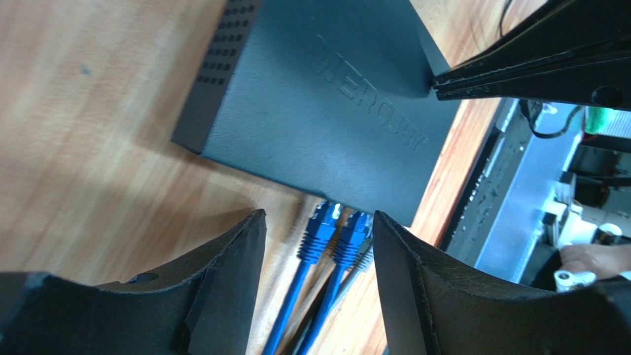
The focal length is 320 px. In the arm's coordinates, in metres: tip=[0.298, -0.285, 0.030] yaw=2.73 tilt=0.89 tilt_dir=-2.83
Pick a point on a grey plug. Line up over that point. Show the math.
Grey plug: pixel (364, 255)
Spot straight below the gripper: (289, 206)
Offset right in the image ≈ 0.053 m
Offset up in the image ≈ -0.046 m
Image right, in the arm's axes = (cos(yaw), sin(yaw)) = (cos(2.73), sin(2.73)) = (-0.916, 0.400)
Image up, in the arm's axes = (-sin(yaw), cos(yaw)) = (-0.400, -0.916)
Move = offset right * image right + offset up * image up = 0.053 * (-0.916, 0.400) + (-0.046) * (-0.400, -0.916) = (-0.030, 0.063) m
Goal = tip + move = (0.298, -0.285) + (-0.030, 0.063) = (0.268, -0.222) m
Length of the move = sqrt((-0.030)^2 + 0.063^2) = 0.070 m
Lined up to begin with (within 0.02 m)? 0.070 >= 0.02, so no
